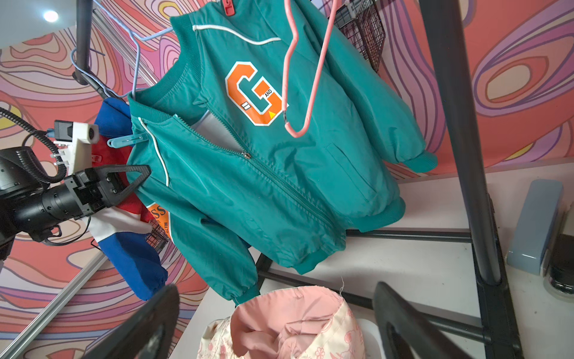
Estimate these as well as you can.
How much farther point (99, 101) is than point (153, 203) from the camera: 30 cm.
Comparing how far point (493, 264) and point (48, 84) are from the camera, the farther is point (48, 84).
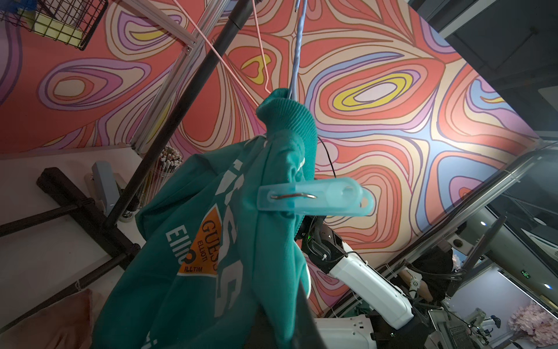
How much farther point (201, 123) is than point (327, 270) from the camera: 35 cm.
Comparing how far point (334, 328) and point (417, 198) are from the camera, the farther is point (417, 198).
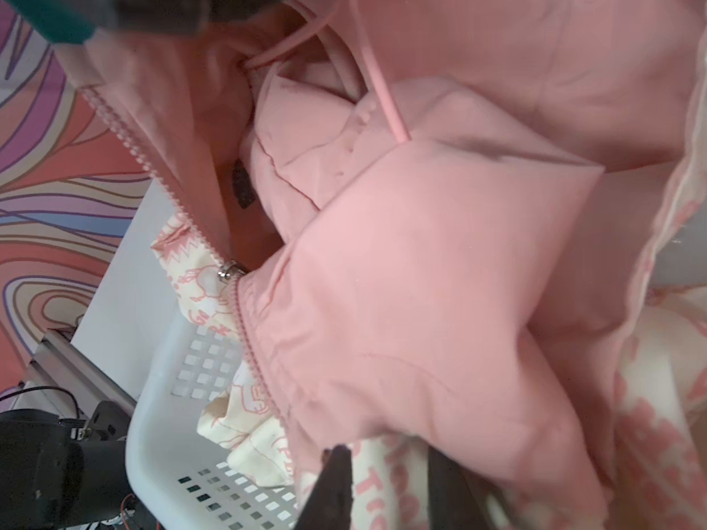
How much farther point (157, 358) is than point (546, 481) from the camera: 22 cm.
Comparing how far point (267, 415) and point (492, 135) are from the camera, the farther is point (267, 415).
